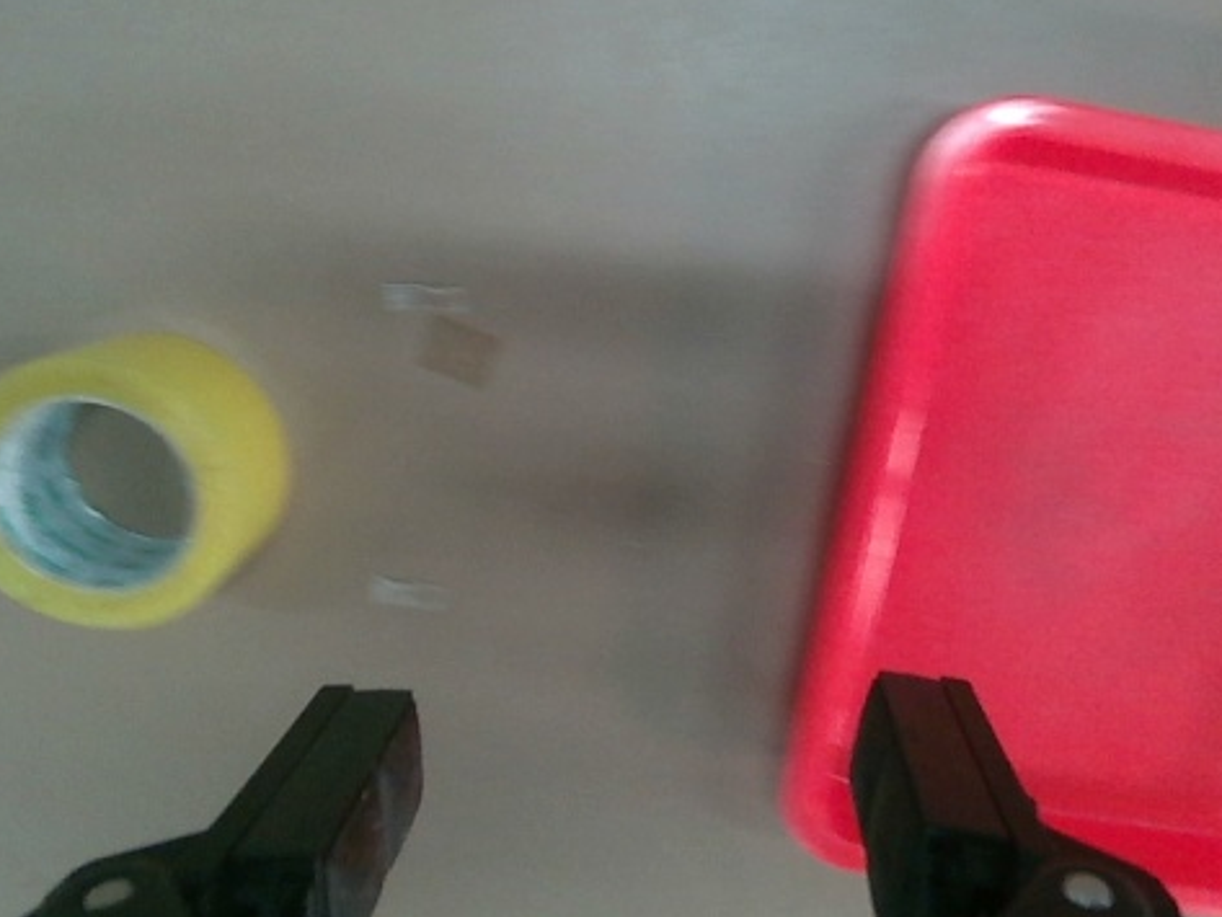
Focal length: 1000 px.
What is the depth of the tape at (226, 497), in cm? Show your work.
Physical size ≈ 10.8 cm
Edges: (74, 349), (164, 621)
Size in the image = sqrt((164 - 74)^2 + (621 - 349)^2) = 287 px
Depth = focal length * physical size / size in the image = 1000 * 10.8 / 287 = 37.6 cm
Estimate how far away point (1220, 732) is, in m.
0.454
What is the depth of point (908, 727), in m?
0.163
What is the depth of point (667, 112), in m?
0.385
